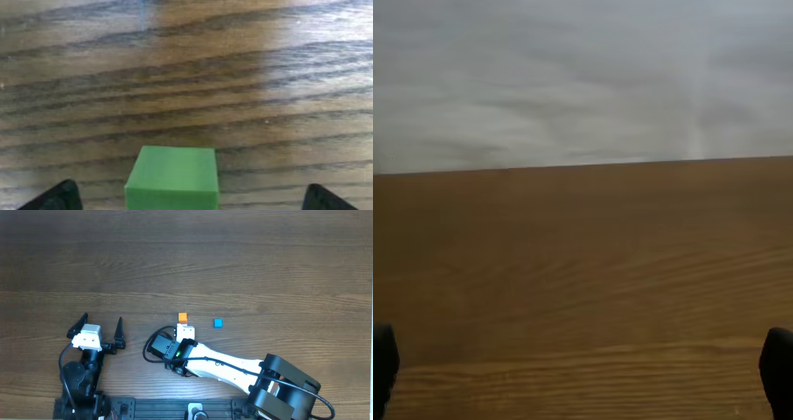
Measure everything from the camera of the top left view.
Where does the green cube near <171, 202> sit laterally compared with the fingertips? (Unit: millimeters)
Answer: 5 mm to the left.
Please tell me the depth of the green cube near <171, 202> as seen from the camera.
[a] 164 mm
[b] 80 mm
Answer: [b]
